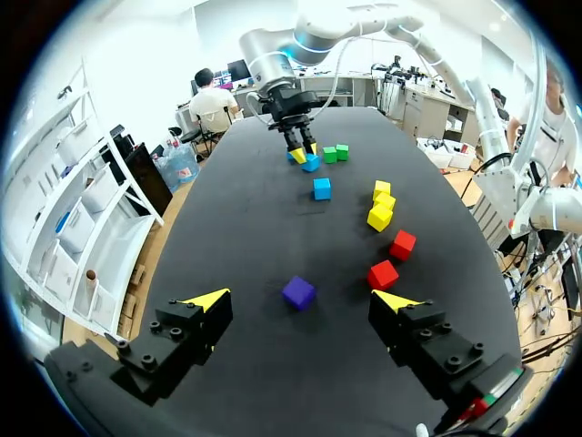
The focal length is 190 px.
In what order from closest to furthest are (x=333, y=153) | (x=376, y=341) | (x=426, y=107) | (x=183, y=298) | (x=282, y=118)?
(x=376, y=341) < (x=183, y=298) < (x=282, y=118) < (x=333, y=153) < (x=426, y=107)

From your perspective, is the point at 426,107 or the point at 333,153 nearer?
the point at 333,153

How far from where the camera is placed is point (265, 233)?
0.331 m

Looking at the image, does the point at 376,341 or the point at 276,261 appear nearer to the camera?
the point at 376,341

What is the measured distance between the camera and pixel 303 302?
221 millimetres

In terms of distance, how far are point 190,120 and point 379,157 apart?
3004mm

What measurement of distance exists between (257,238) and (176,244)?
0.180 meters

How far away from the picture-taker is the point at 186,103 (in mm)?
2049

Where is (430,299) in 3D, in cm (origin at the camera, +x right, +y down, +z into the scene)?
(19.2, 11.2, 21.7)

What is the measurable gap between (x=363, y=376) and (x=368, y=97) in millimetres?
3346

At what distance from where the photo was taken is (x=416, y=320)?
2.37 inches

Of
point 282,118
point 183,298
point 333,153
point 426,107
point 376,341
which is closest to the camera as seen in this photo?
point 376,341

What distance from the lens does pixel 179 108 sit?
2.009m

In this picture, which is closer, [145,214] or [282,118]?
[282,118]

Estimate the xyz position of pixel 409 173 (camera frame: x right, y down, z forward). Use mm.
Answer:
(274, -123, 412)

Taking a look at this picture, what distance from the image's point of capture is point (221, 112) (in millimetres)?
1717

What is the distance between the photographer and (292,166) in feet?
1.524

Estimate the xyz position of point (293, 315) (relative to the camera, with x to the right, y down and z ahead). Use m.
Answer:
(-0.009, 0.123, 0.235)

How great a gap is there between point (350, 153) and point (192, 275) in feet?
1.548

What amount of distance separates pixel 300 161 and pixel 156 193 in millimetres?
1796

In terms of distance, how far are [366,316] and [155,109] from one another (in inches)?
115.34

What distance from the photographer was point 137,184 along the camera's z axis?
4.080 feet

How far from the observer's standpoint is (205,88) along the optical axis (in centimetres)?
150.7
